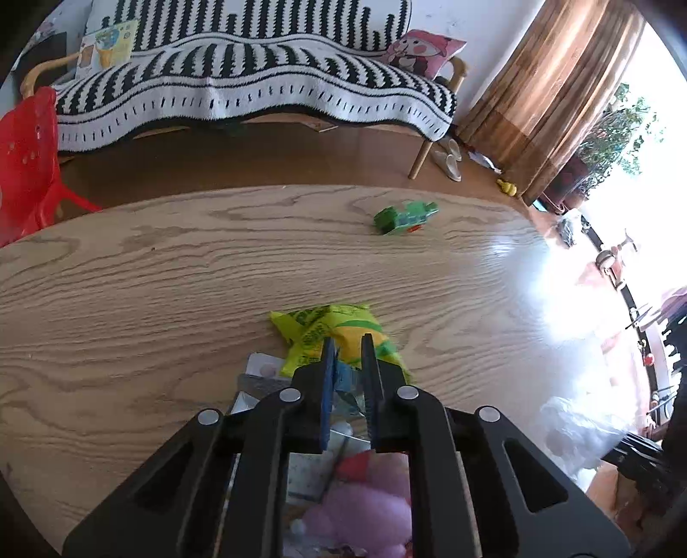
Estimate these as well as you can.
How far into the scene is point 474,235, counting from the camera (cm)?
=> Depth: 33.4 cm.
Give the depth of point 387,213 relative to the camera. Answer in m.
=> 0.261 m, roughly.
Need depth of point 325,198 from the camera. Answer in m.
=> 0.282 m from the camera.
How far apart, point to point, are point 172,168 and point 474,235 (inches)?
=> Roughly 43.3 in in a straight line.
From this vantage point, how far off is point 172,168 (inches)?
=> Somewhere near 33.3 in.
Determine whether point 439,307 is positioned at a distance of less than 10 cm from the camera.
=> no
